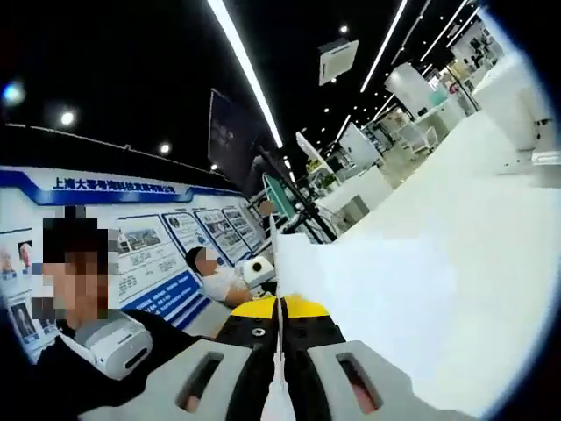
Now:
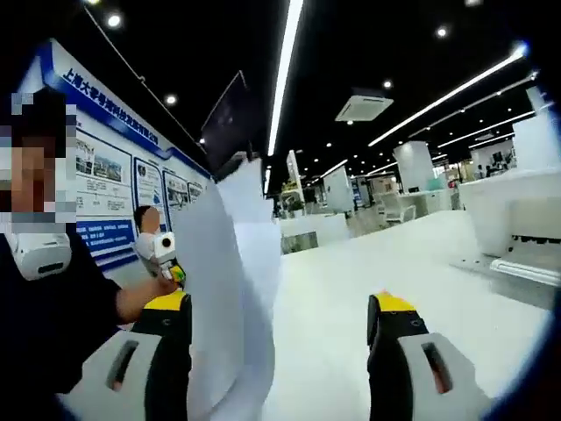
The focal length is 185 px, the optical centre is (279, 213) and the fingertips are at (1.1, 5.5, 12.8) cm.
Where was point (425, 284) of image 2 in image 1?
[486, 203]
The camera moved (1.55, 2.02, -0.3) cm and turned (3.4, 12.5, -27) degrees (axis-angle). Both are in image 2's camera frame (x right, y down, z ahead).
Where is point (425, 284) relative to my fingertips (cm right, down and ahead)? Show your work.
Same point in image 1: (486, 203)
Lens distortion: too large to triangulate
Estimated depth ≈ 20.9 cm
Right of the camera ≈ 23.1 cm
Down from the camera ≈ 11.3 cm
Offset = (right, down, depth) − fingertips = (23.1, 11.3, 20.9) − (1.1, 5.5, 12.8) = (22.0, 5.8, 8.1) cm
Between the fingers? no
